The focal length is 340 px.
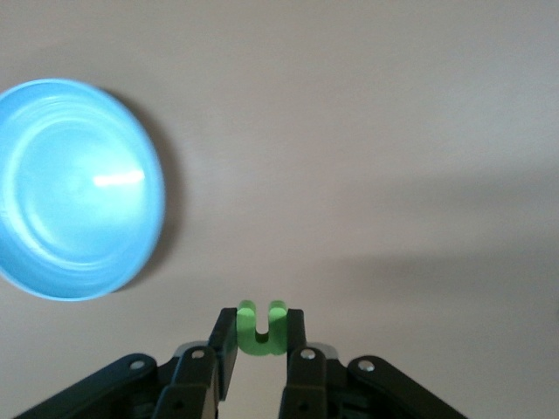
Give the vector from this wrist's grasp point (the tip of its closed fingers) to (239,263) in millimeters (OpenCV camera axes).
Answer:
(-29, -16, 147)

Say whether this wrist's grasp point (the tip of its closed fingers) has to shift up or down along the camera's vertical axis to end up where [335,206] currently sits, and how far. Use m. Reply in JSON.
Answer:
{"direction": "up", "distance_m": 0.068}

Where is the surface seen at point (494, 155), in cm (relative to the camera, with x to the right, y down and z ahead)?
(17.3, -4.7, 27.3)

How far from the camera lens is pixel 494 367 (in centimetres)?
29.2

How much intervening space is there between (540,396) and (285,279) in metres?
0.240

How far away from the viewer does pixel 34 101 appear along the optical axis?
0.306 meters

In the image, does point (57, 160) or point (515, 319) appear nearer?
point (515, 319)

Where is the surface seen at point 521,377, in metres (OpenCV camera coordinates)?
(0.206, 0.142, 0.290)

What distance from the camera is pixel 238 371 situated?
1.064 ft

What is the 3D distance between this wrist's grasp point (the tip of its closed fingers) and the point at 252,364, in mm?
178

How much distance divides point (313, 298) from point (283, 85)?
188 millimetres

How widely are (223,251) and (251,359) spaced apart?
0.350 ft

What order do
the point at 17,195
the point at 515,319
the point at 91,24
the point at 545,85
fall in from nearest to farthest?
the point at 545,85
the point at 515,319
the point at 91,24
the point at 17,195

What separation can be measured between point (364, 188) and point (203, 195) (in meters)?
0.144

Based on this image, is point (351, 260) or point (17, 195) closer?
point (351, 260)

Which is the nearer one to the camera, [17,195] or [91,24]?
[91,24]

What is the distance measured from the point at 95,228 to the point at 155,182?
0.086 metres

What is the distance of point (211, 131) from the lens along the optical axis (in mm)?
301

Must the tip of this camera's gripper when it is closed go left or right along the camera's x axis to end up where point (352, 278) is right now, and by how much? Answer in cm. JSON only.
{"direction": "right", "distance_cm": 7.2}

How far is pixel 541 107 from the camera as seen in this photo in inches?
10.40

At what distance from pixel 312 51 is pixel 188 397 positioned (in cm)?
27.3

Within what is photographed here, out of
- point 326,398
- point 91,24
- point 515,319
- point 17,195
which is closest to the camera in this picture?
point 326,398

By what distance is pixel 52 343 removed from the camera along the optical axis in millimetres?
349

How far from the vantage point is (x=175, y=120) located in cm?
30.4

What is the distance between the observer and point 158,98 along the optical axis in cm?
30.4

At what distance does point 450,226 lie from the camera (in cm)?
28.4

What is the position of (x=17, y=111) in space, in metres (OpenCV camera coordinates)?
(-0.243, -0.094, 0.309)
